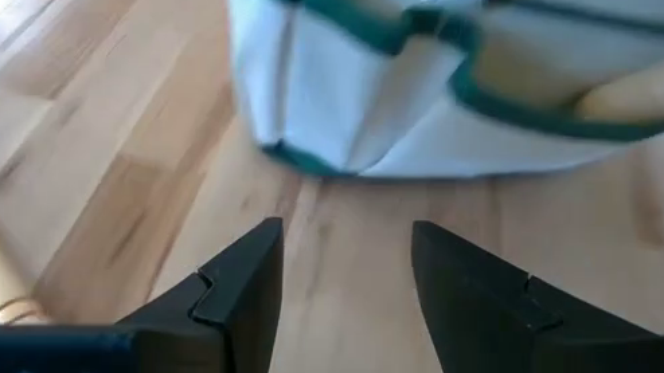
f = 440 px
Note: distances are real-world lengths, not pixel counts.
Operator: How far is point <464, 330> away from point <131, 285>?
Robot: The direct distance between point <464, 330> and point <131, 285> works out to 14.0 cm.
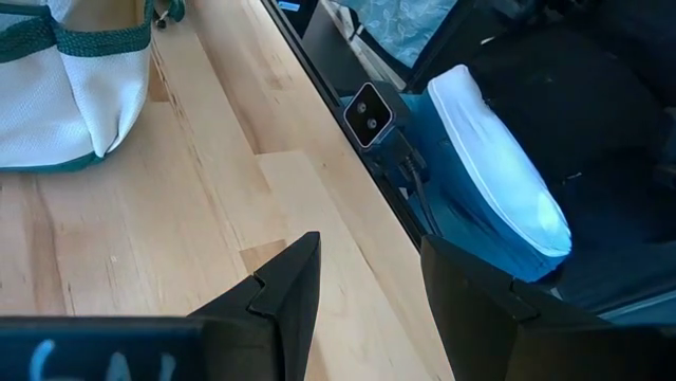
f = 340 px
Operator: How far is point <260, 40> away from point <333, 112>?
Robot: The direct distance between point <260, 40> and point <333, 112> works out to 10.8 cm.
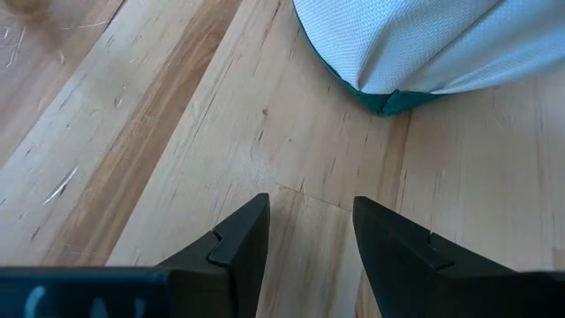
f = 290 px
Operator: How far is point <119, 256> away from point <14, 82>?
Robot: The direct distance between point <119, 256> and point <14, 82> works out to 7.7 cm.
